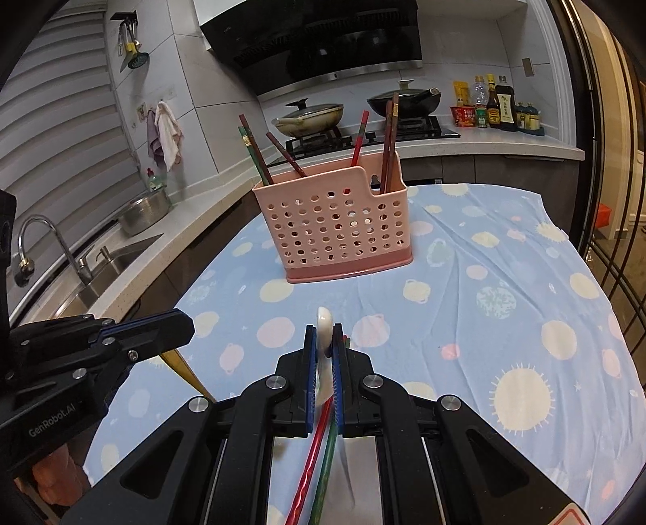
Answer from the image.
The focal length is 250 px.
the thin gold spoon at (184, 370) depth estimate (millimetres): 120
shallower of pixel (205, 237) and pixel (305, 276): pixel (305, 276)
real distance the thin gold spoon at (184, 370) to pixel (305, 276) (millimetres): 247
est. distance pixel (476, 376) to pixel (326, 152) (millimetres): 882
